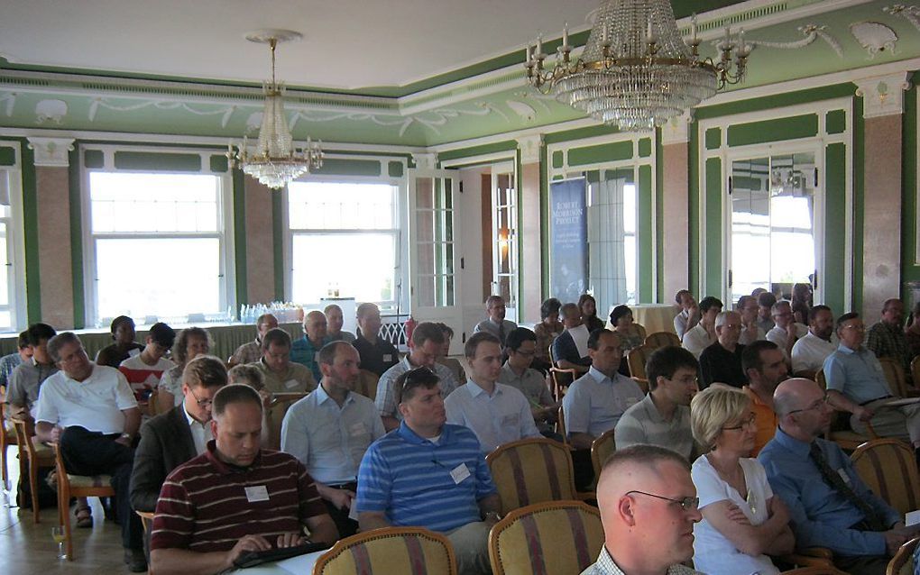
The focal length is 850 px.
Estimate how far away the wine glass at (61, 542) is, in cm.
476.8
